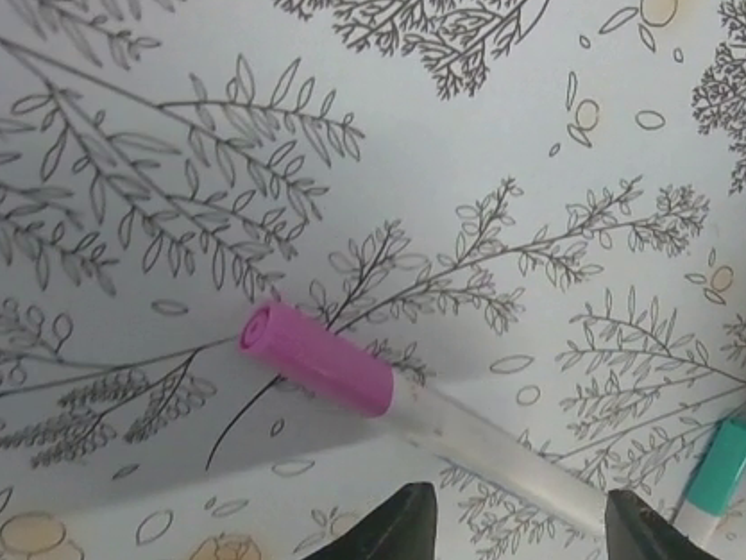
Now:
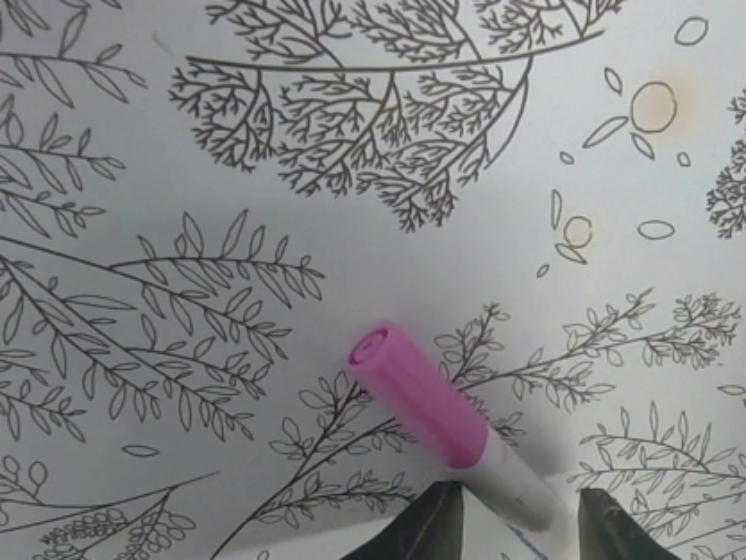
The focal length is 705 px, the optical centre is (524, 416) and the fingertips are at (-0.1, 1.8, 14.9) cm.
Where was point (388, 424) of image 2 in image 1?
[407, 292]
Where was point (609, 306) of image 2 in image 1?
[605, 190]
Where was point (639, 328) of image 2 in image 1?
[628, 213]
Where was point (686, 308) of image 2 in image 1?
[666, 197]
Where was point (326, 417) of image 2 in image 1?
[351, 282]
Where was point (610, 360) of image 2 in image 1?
[602, 242]
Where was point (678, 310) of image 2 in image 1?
[661, 198]
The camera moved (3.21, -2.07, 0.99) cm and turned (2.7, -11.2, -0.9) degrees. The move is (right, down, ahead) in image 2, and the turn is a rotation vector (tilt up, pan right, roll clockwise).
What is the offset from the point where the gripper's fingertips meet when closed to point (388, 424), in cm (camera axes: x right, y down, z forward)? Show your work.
Match in image 1: (407, 292)
Lens distortion: small
Corrected for the turn = (407, 292) rotated by (-2.7, 11.2, 0.9) degrees = (548, 327)
Shift in x = 548 - 388 = 160 px
Pixels from centre = 548 - 524 = 24 px
Depth = (focal length · move right - pixels from centre · move ahead) / shift = (705 · 3.21 - 24 · 0.99) / 160 = (2263.05 - 23.76) / 160 = 2239.29 / 160 = 14.0 cm
Right of the camera = (x - centre x) · depth / focal length = (388 - 524) · 14.0 / 705 = -2.7 cm
Down from the camera = (y - centre y) · depth / focal length = (424 - 416) · 14.0 / 705 = 0.2 cm
From the fingertips = (right, down, depth) - fingertips = (-2.7, 0.2, 14.0) - (-0.1, 1.8, 14.9) = (-2.6, -1.6, -0.9) cm
Would the fingertips close on that exact spot? maybe
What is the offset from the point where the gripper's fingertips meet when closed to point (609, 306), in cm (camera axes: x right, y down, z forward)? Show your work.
Match in image 1: (605, 190)
Lens distortion: small
Corrected for the turn = (605, 190) rotated by (-2.7, 11.2, 0.9) degrees = (751, 220)
Shift in x = 751 - 609 = 142 px
Pixels from centre = 751 - 524 = 227 px
Depth = (focal length · move right - pixels from centre · move ahead) / shift = (705 · 3.21 - 227 · 0.99) / 142 = (2263.05 - 224.73) / 142 = 2038.32 / 142 = 14.4 cm
Right of the camera = (x - centre x) · depth / focal length = (609 - 524) · 14.4 / 705 = 1.7 cm
Down from the camera = (y - centre y) · depth / focal length = (306 - 416) · 14.4 / 705 = -2.2 cm
From the fingertips = (right, down, depth) - fingertips = (1.7, -2.2, 14.4) - (-0.1, 1.8, 14.9) = (1.8, -4.0, -0.5) cm
Would the fingertips close on that exact spot? no
